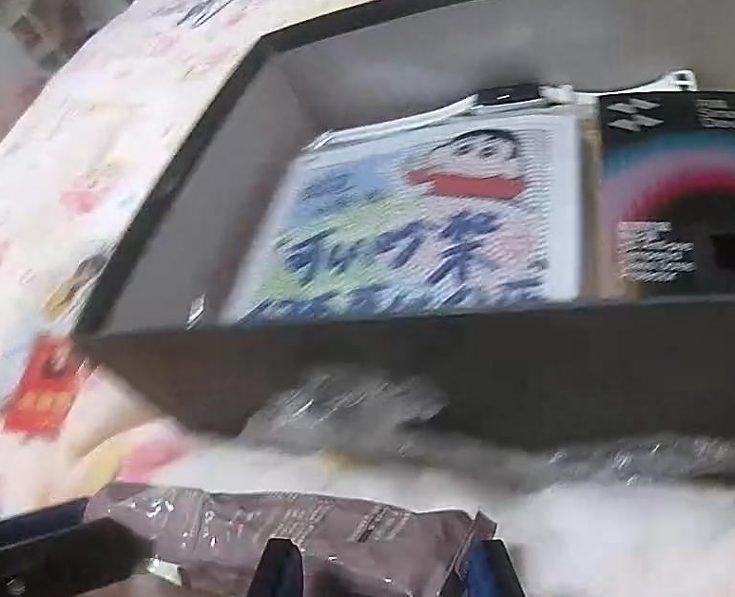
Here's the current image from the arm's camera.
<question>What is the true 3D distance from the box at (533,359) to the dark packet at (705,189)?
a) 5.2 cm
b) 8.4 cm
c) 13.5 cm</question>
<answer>c</answer>
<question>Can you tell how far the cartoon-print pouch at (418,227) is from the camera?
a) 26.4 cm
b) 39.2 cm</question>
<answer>a</answer>
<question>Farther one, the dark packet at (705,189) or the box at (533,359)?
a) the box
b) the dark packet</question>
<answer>b</answer>
